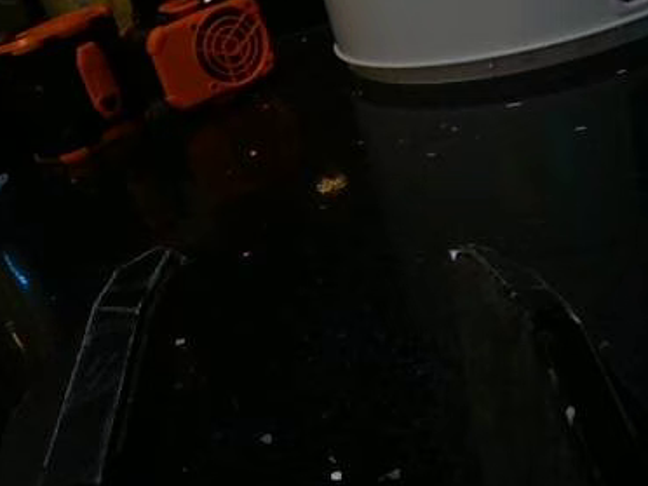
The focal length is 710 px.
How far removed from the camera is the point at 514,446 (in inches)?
3.35

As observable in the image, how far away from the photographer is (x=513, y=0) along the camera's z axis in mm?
332

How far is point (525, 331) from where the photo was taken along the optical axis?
0.275ft

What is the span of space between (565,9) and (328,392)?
0.233 metres

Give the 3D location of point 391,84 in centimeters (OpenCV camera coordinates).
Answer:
(3.6, -8.8, 38.7)

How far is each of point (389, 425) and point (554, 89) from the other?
203 mm

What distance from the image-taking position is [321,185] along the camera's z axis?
1.002 feet

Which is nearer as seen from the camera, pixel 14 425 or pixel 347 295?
pixel 14 425

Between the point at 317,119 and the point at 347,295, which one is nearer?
the point at 347,295

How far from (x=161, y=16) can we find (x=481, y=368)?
16.14 inches

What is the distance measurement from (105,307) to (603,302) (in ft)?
0.493

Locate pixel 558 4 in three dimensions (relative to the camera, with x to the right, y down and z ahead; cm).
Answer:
(10.9, -11.2, 33.0)

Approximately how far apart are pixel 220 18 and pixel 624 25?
23.4 centimetres

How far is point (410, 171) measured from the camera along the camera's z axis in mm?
294

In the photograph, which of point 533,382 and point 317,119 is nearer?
point 533,382

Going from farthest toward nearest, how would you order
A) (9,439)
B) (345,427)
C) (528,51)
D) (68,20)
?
(68,20), (528,51), (345,427), (9,439)

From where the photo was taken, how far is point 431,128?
32.1 centimetres

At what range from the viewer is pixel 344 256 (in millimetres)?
249

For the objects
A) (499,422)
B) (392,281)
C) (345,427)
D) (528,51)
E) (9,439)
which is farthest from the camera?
(528,51)

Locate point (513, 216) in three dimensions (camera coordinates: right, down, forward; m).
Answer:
(0.063, -0.009, 0.243)

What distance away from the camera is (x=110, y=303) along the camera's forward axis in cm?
8.2

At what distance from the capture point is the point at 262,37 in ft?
1.480
